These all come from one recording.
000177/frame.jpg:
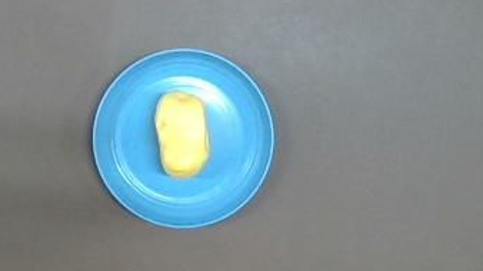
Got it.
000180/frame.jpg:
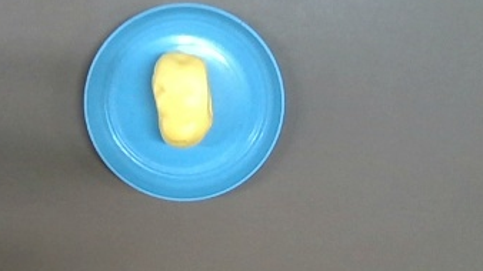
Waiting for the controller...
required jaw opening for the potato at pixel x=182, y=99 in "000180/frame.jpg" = 53 millimetres
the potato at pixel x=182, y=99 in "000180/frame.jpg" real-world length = 91 millimetres
